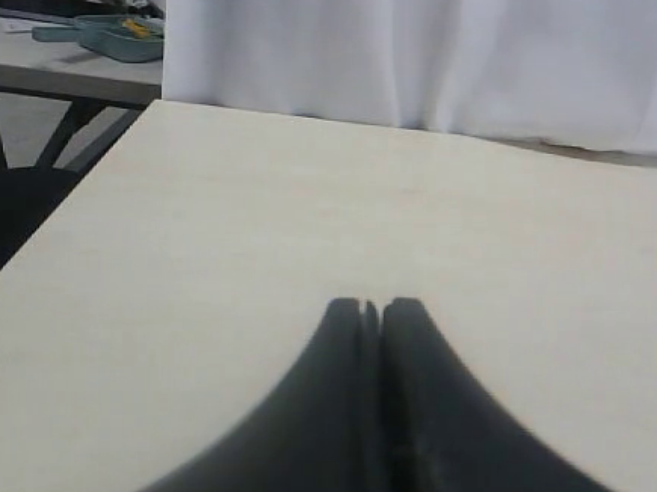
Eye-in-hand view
Of the spot at pixel <139, 76> and the spot at pixel <601, 222>, which sits deeper in the scene?
Answer:
The more distant is the spot at pixel <139, 76>.
How far off is the spot at pixel <33, 257> from whoever took this picture? Give it in centimeters.
Answer:
Estimated at 48.1 centimetres.
Distance of the spot at pixel <441, 44> from the lens? Give it in centimeters.
Answer:
That's 62.2 centimetres.
I need to know: is the spot at pixel <370, 39> over 94 centimetres from the camera?
Answer:
no
What's the range from the camera to the spot at pixel <203, 289>? Give it in centimeters.
Answer:
Approximately 46.2 centimetres.
Give me the direct distance from the spot at pixel <33, 257> to the spot at pixel <441, 44>. Give it in centimeters.
Answer:
Somewhere around 36.0 centimetres.
How far is the spot at pixel <370, 39> to the spot at pixel <139, 76>? Give it in centimeters.
Answer:
Estimated: 24.3 centimetres.
The spot at pixel <601, 222> to the spot at pixel <203, 289>, how far? Give it in centimeters.
Answer:
~30.5 centimetres
